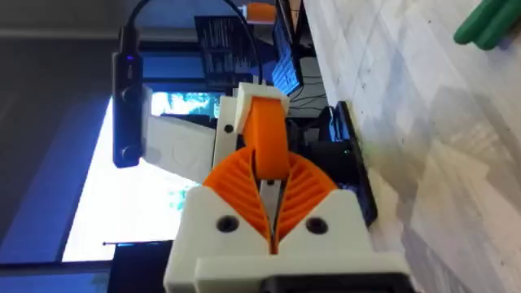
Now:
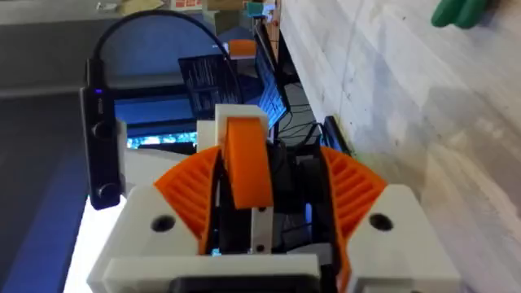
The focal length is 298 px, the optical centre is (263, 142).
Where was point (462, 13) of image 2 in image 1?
[485, 33]
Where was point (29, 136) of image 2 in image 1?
[41, 80]
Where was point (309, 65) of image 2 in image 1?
[328, 45]
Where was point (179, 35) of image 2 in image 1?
out of view
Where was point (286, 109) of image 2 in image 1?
[299, 83]
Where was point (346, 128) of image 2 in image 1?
[356, 115]
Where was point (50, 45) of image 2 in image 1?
out of view
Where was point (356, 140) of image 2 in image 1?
[364, 129]
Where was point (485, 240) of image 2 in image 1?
[467, 241]
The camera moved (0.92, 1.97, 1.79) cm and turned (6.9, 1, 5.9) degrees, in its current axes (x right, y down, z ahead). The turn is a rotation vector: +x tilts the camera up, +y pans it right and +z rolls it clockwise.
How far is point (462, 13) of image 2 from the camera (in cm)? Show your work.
In image 1: (485, 33)
Lens distortion: small
Without the rotation = (485, 33) rotated by (-6.9, -1, -5.9) degrees = (459, 53)
Shift in y = 53 - 13 = 40 px
Pixels from centre = 53 - 142 = -89 px
Depth = (focal length × move down - pixels from centre × move ahead) / shift = (298 × 1.97 - (-89) × 1.79) / 40 = (587.06 - (-159.31)) / 40 = 746.37 / 40 = 18.7 cm
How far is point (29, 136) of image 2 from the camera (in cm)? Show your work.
In image 1: (41, 80)
Lens distortion: small
Without the rotation = (41, 80) rotated by (-6.9, -1, -5.9) degrees = (32, 139)
Shift in x = 32 - 29 = 3 px, too small to triangulate
Estimated depth ≈ 209.3 cm
